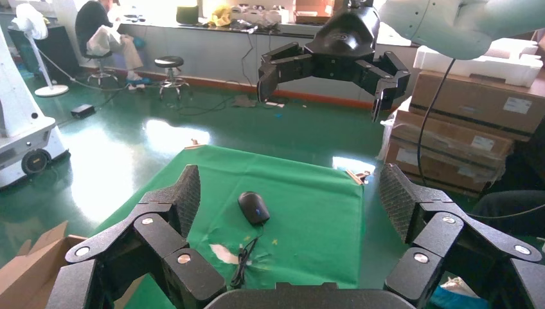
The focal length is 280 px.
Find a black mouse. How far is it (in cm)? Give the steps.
Pixel: (252, 205)
Edge pixels: (243, 213), (264, 202)
Apparent size = sqrt((264 - 243)**2 + (213 - 202)**2) = 24 px
Real size ~ 5.9 cm
Distance = focal length * real size / apparent size = 280 * 5.9 / 24 = 68.8 cm
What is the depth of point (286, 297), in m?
0.070
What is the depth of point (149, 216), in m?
0.108
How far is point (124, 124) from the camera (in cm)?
258.9
